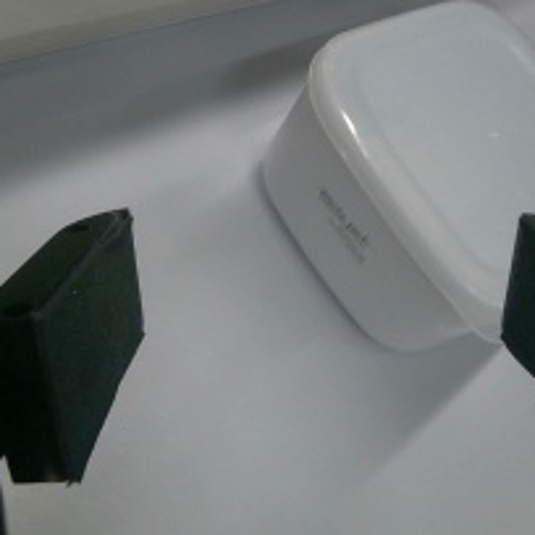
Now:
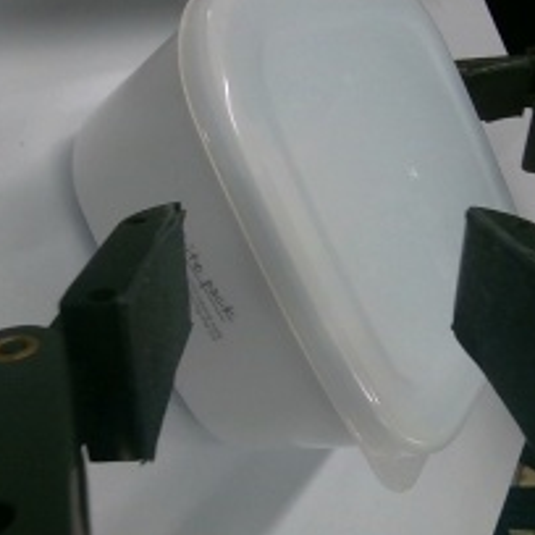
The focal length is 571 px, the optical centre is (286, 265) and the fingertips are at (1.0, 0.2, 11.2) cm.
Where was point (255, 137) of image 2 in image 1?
[361, 130]
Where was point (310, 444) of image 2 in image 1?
[458, 331]
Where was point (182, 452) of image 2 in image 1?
[347, 359]
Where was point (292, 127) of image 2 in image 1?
[387, 120]
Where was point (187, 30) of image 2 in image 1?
[313, 78]
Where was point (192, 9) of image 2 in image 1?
[314, 64]
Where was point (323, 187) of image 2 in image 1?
[415, 153]
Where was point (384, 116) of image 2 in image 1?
[466, 101]
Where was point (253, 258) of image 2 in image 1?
[372, 203]
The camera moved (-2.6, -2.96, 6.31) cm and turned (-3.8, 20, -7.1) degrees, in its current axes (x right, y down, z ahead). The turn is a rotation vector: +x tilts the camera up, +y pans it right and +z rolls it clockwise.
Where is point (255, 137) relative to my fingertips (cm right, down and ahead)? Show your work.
In image 1: (361, 130)
Lens distortion: small
With the camera's turn undone = (361, 130) rotated by (3.8, -20, 7.1) degrees = (179, 85)
Disparity in x = 179 - 255 = -76 px
Pixels from centre = 179 - 286 = -107 px
Depth = (focal length × move right - pixels from centre × move ahead) / disparity = (571 × (-2.6) - (-107) × 6.31) / (-76) = (-1484.6 - (-675.17)) / (-76) = -809.43 / (-76) = 10.7 cm
Right of the camera = (x - centre x) × depth / focal length = (255 - 286) × 10.7 / 571 = -0.6 cm
Down from the camera = (y - centre y) × depth / focal length = (137 - 265) × 10.7 / 571 = -2.4 cm
Offset = (right, down, depth) - fingertips = (-0.6, -2.4, 10.7) - (1.0, 0.2, 11.2) = (-1.6, -2.6, -0.5) cm
Would closing now pinch that exact spot? no
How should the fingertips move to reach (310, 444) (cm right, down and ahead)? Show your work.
In image 1: (458, 331)
Lens distortion: small
With the camera's turn undone = (458, 331) rotated by (3.8, -20, 7.1) degrees = (247, 298)
Disparity in y = 298 - 444 = -146 px
Pixels from centre = 298 - 265 = 33 px
Depth = (focal length × move down - pixels from centre × move ahead) / disparity = (571 × (-2.96) - 33 × 6.31) / (-146) = (-1690.16 - 208.23) / (-146) = -1898.39 / (-146) = 13.0 cm
Right of the camera = (x - centre x) × depth / focal length = (310 - 286) × 13.0 / 571 = 0.5 cm
Down from the camera = (y - centre y) × depth / focal length = (444 - 265) × 13.0 / 571 = 4.1 cm
Offset = (right, down, depth) - fingertips = (0.5, 4.1, 13.0) - (1.0, 0.2, 11.2) = (-0.5, 3.9, 1.8) cm
Would closing now pinch that exact spot? no
